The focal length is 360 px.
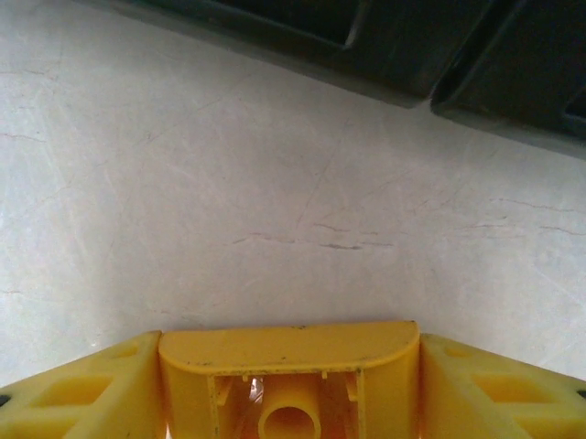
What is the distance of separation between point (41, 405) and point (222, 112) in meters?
0.070

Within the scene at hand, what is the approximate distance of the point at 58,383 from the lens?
0.069 metres

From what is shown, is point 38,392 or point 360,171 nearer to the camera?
point 38,392

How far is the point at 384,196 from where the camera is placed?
89 millimetres

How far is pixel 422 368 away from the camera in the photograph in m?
0.085

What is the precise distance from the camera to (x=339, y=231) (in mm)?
91

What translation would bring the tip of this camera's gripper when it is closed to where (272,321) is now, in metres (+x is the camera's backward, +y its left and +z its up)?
(-0.002, 0.005, 0.009)

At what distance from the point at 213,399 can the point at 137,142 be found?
0.205 feet

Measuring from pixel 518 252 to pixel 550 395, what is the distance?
0.036 metres

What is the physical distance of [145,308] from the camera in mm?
96

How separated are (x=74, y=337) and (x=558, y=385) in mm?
113

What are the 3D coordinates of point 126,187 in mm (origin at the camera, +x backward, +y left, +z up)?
(-91, 41, 8)

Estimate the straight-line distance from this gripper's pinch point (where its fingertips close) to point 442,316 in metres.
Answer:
0.041

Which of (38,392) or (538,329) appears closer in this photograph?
(38,392)

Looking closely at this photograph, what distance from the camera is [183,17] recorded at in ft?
0.182

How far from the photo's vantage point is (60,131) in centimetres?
8.9

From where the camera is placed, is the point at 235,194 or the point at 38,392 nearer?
the point at 38,392

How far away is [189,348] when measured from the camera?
8.3cm

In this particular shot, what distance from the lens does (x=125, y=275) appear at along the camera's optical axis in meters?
0.094

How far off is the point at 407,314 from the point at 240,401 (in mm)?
47

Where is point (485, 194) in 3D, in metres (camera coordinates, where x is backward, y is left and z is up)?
(-0.088, -0.049, 0.006)

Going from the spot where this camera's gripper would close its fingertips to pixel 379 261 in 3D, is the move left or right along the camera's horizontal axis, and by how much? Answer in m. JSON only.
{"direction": "right", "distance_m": 0.023}

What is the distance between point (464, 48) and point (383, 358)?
5.8 cm

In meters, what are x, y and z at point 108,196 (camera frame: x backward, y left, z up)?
(-0.091, 0.046, 0.006)
